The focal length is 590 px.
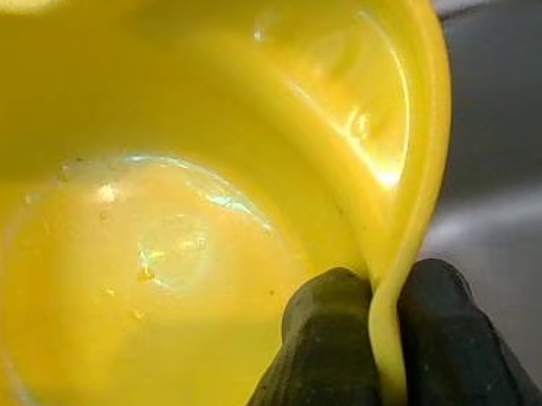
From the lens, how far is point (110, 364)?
0.128 metres

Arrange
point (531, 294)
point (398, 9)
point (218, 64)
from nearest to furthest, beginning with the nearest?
point (398, 9) < point (218, 64) < point (531, 294)

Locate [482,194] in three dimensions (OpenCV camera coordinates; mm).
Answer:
(131, -5, 358)

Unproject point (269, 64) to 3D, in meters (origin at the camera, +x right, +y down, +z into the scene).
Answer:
(0.000, -0.021, 0.093)

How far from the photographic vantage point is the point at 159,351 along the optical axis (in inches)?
4.94

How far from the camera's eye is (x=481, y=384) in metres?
0.060

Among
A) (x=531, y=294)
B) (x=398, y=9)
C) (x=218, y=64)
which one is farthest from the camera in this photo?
(x=531, y=294)

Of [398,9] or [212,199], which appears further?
[212,199]

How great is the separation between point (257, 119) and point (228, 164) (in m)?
0.017

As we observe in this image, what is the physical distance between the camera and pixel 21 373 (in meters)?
0.134

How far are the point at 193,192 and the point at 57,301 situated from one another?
0.040 m

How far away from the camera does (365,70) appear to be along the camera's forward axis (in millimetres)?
84

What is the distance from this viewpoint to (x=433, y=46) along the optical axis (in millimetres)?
71

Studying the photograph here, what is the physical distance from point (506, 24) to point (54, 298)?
0.767ft

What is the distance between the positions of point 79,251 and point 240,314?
0.037 m

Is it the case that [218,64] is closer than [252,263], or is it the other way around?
[218,64]

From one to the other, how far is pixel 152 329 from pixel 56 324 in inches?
0.89

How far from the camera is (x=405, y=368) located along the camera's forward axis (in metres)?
0.067

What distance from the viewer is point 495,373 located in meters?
0.061

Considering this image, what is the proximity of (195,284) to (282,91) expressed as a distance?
48 millimetres

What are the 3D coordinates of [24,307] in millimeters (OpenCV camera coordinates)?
(-54, 23, 133)

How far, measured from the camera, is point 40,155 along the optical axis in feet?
0.412

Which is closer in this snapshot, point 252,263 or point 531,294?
point 252,263
